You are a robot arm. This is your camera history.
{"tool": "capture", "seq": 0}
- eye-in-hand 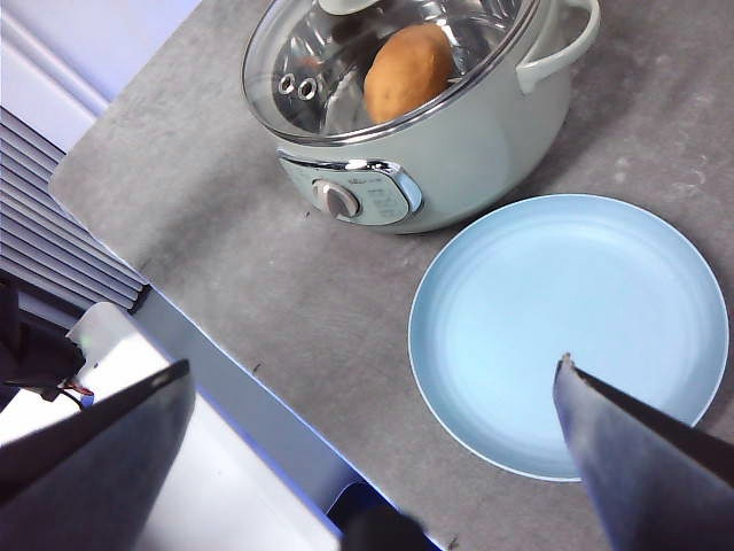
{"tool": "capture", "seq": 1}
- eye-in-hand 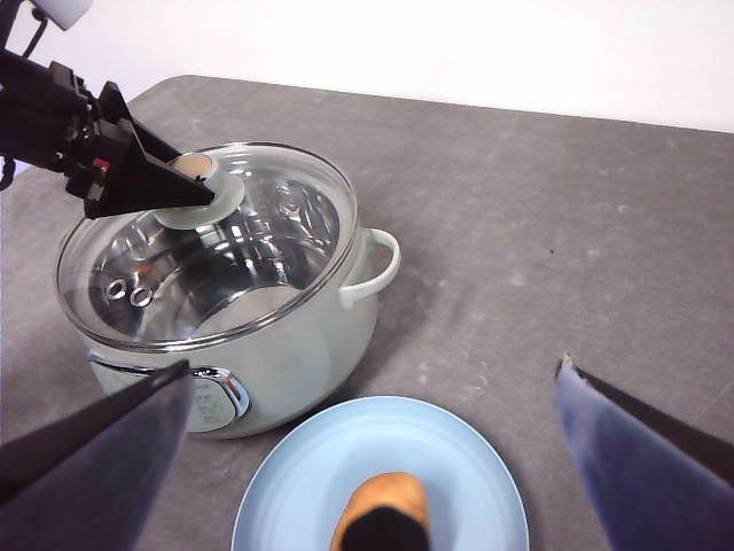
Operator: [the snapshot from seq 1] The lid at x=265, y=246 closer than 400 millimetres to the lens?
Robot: nope
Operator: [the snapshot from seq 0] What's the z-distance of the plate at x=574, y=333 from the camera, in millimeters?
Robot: 356
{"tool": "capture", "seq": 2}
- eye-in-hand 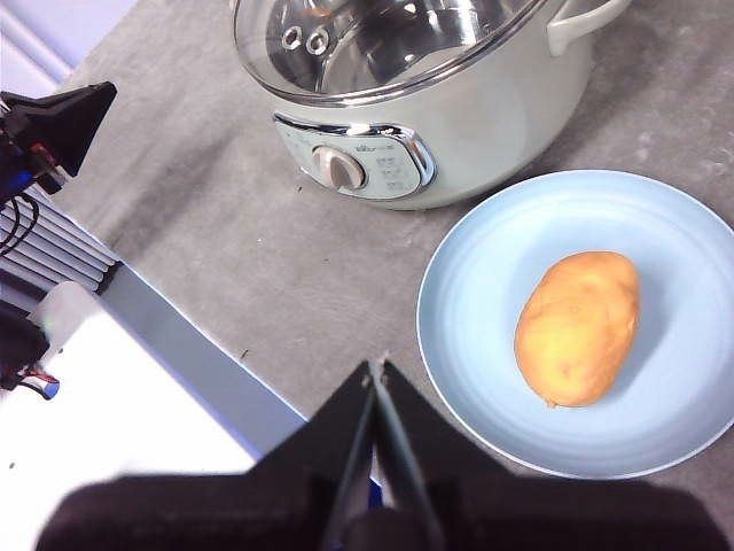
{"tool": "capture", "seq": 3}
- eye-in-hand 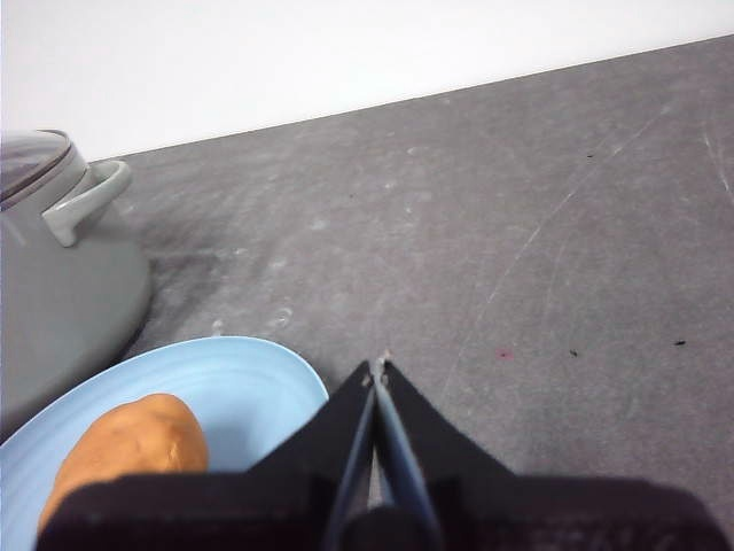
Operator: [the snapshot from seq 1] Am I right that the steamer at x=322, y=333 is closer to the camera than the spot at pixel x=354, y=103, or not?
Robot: yep
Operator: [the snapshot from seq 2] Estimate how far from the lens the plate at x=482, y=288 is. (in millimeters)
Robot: 365
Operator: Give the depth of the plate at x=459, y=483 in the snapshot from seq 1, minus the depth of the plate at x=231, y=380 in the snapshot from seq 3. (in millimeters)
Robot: 66
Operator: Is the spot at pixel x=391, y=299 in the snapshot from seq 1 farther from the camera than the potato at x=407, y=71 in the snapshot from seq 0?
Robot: yep
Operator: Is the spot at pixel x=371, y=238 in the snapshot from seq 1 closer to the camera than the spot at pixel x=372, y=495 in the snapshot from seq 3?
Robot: nope
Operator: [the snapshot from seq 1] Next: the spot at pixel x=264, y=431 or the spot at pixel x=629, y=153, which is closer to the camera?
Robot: spot at pixel x=264, y=431
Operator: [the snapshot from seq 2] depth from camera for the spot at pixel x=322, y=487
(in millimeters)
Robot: 65
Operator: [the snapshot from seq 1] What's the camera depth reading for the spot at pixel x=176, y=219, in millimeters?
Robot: 388
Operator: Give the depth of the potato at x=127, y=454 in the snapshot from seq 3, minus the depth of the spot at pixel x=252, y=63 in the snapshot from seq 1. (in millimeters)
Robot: -713
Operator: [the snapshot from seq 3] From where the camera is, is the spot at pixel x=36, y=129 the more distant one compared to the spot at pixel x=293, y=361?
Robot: yep
